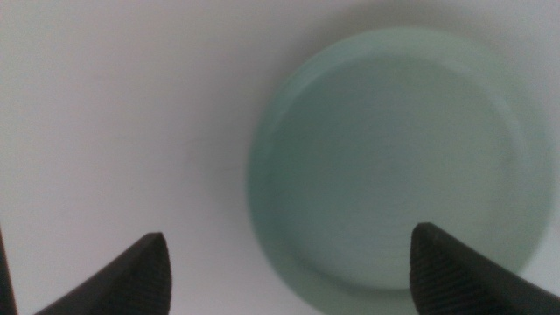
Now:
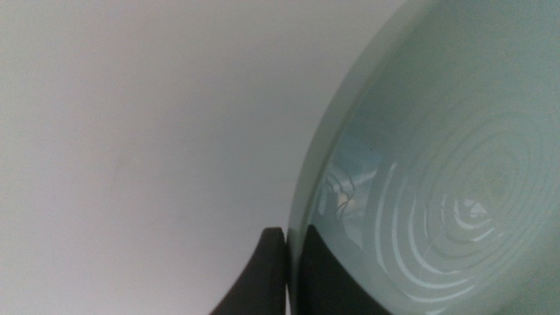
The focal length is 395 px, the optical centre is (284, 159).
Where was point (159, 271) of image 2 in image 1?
[233, 262]
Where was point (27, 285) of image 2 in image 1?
hidden
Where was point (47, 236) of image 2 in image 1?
[135, 223]
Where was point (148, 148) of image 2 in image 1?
[226, 141]
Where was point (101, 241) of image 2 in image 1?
[182, 230]
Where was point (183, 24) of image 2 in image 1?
[260, 24]
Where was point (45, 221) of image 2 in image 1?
[133, 208]
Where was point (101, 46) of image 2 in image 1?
[187, 47]
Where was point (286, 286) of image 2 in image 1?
on the gripper
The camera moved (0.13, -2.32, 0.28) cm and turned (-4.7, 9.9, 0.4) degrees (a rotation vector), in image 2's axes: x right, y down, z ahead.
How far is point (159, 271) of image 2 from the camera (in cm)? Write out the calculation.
In image 1: (233, 262)
Lens distortion: small
Corrected for the turn = (233, 262) rotated by (4.7, -9.9, -0.4) degrees = (164, 232)
Shift in y = 232 - 271 = -39 px
Pixels from centre = 232 - 159 = 73 px
Depth = (focal length * move down - pixels from centre * move ahead) / shift = (395 * (-2.32) - 73 * 0.28) / (-39) = (-916.4 - 20.44) / (-39) = -936.84 / (-39) = 24.0 cm
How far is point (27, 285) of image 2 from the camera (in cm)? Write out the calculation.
In image 1: hidden, so can't triangulate
Estimated depth ≈ 23.0 cm
